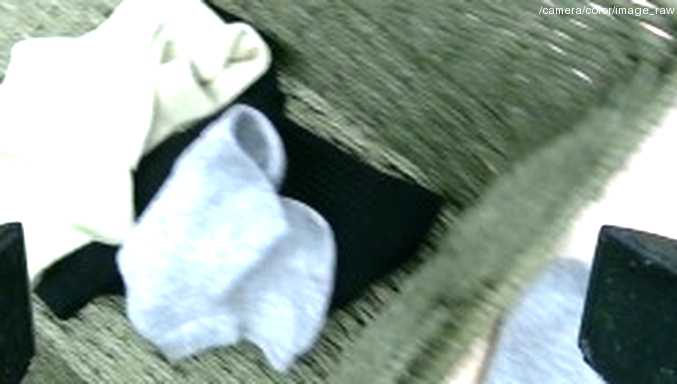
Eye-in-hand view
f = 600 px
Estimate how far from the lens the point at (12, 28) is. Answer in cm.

~26.7 cm.

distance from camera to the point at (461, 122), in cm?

~27.3 cm.

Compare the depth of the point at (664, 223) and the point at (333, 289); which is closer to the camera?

The point at (333, 289).

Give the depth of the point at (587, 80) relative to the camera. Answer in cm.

~20.2 cm.

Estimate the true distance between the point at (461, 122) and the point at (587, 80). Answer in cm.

~7.5 cm.

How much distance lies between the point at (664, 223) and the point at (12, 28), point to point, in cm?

~30.9 cm.

